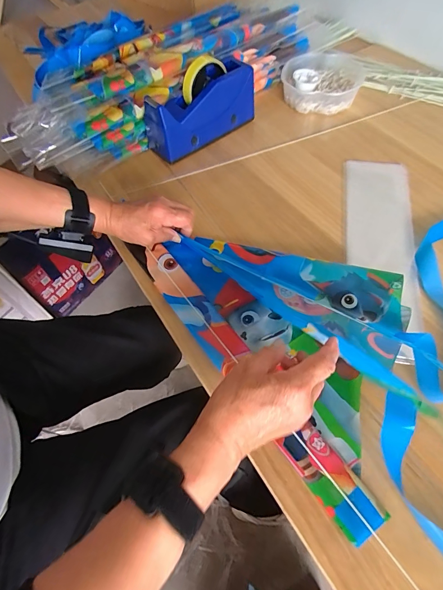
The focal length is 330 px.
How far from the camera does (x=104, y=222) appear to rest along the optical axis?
0.429 metres

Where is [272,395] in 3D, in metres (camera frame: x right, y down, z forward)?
(0.040, 0.080, 0.258)

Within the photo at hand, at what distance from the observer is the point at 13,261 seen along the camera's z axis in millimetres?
834

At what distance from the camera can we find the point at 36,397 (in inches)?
15.09

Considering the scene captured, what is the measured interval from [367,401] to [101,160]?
0.566m

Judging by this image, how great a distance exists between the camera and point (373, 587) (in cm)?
27.7

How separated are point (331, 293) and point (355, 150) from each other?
12.66 inches

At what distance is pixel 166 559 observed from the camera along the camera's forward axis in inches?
8.48

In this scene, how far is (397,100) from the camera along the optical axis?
647 mm

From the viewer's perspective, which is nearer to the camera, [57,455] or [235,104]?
[57,455]

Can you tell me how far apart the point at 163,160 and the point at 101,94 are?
143 mm

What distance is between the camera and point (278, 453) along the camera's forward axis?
33.3 cm

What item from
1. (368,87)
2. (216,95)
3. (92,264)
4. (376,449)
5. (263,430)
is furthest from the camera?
(92,264)

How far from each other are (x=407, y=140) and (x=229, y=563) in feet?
2.972

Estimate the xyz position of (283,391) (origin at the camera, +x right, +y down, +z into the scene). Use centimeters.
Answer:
(4.9, 7.6, 25.8)

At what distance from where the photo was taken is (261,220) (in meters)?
0.504

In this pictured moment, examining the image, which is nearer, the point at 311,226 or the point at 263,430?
the point at 263,430

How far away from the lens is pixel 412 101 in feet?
2.097

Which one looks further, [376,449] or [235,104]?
[235,104]

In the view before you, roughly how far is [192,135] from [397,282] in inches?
16.17

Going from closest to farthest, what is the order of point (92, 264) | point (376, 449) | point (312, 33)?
point (376, 449) → point (312, 33) → point (92, 264)

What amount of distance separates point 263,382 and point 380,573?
20.0 centimetres

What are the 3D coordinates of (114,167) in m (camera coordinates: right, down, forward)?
(-0.192, -0.230, 0.584)
